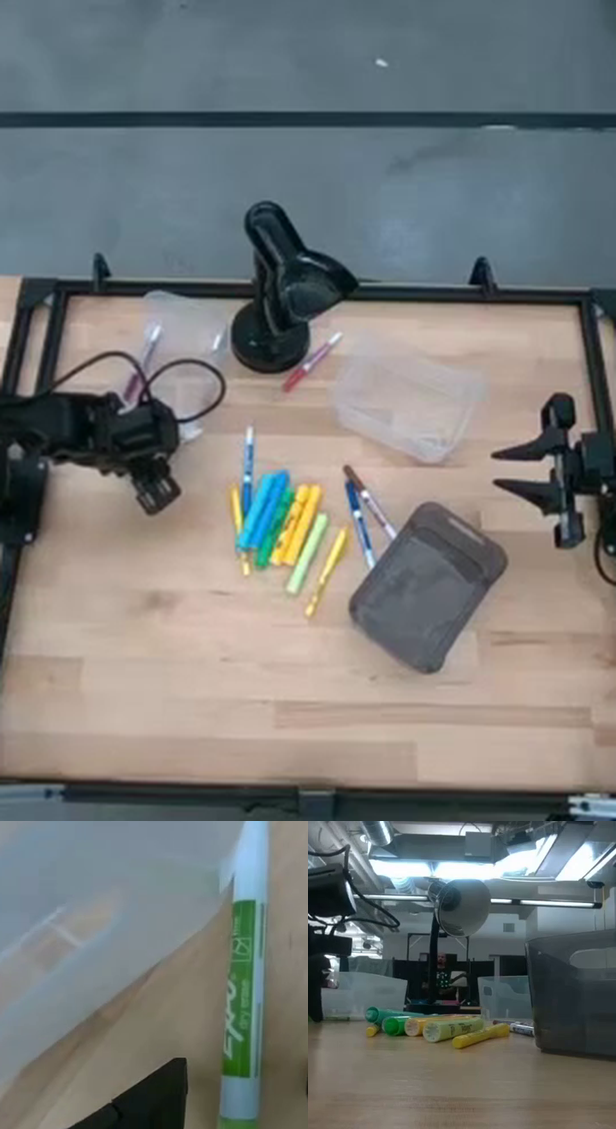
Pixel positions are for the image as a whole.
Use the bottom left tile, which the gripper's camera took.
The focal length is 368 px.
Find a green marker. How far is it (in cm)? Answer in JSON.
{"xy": [241, 1032], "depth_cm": 10.8}
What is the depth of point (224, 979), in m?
0.113
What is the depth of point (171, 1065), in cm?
10.1
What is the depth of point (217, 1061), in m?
0.114
